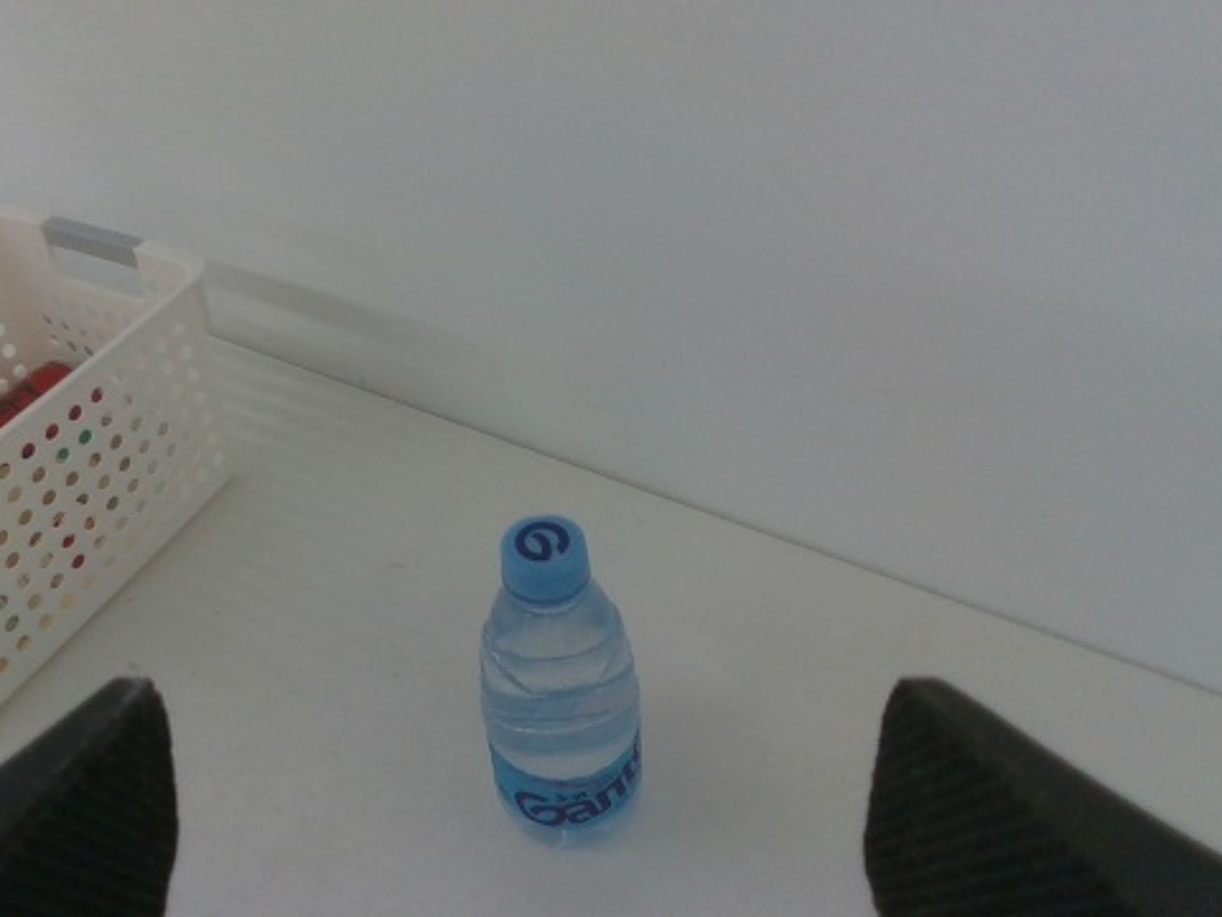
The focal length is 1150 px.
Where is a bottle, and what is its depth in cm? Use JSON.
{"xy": [553, 653], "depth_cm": 41.6}
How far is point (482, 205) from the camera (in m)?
0.564
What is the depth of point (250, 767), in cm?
53.1
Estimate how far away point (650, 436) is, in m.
0.603
